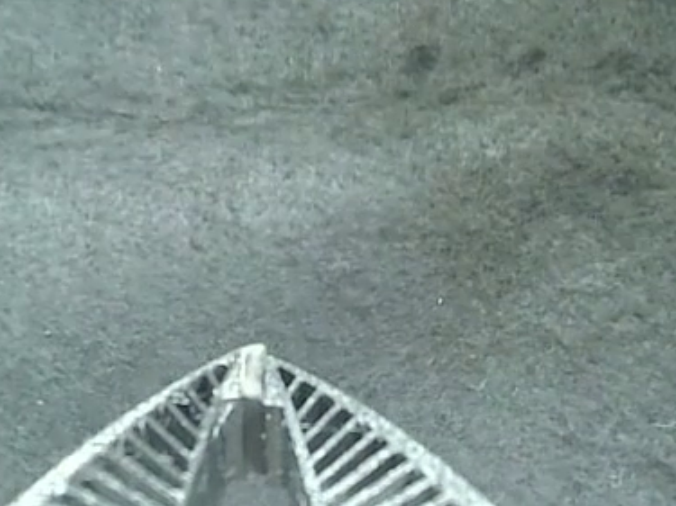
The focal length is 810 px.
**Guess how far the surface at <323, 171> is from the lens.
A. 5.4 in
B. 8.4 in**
B

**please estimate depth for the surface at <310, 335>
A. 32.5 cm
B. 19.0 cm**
B

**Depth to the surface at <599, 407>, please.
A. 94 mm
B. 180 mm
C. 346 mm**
B

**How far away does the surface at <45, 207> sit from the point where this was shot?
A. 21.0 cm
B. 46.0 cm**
A

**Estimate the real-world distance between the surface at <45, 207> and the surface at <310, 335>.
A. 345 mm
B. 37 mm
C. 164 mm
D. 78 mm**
D

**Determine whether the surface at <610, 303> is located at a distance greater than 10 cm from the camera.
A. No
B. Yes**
B

